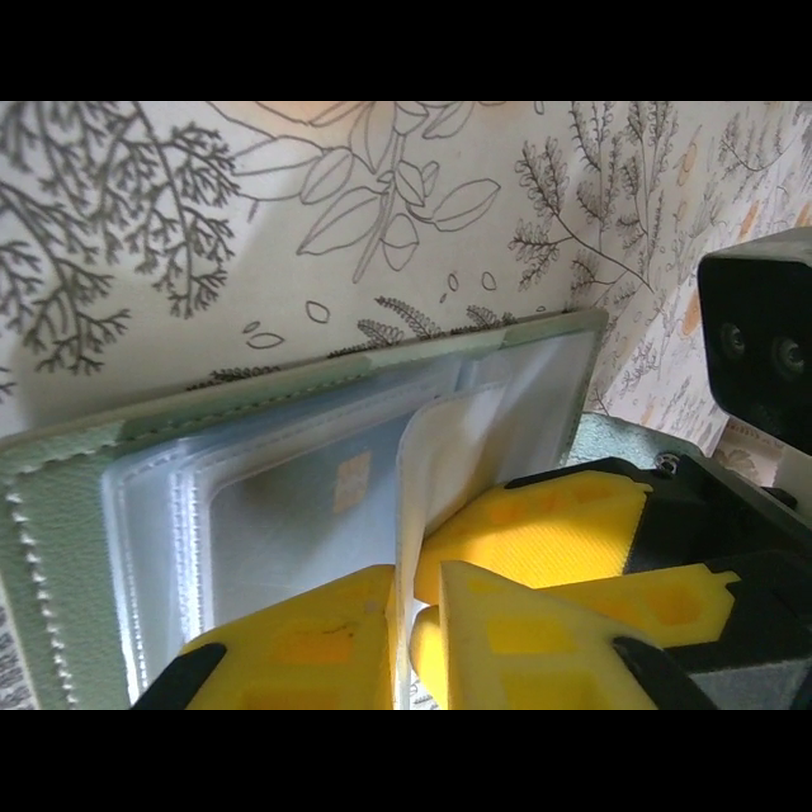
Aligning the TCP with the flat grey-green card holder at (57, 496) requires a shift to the left.
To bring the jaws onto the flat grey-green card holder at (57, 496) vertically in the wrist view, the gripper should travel 3.6 centimeters up.
